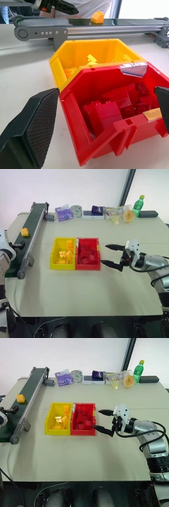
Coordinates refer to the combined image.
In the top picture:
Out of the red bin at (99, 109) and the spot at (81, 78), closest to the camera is the red bin at (99, 109).
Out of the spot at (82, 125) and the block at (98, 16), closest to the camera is the spot at (82, 125).
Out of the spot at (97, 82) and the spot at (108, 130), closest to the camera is the spot at (108, 130).
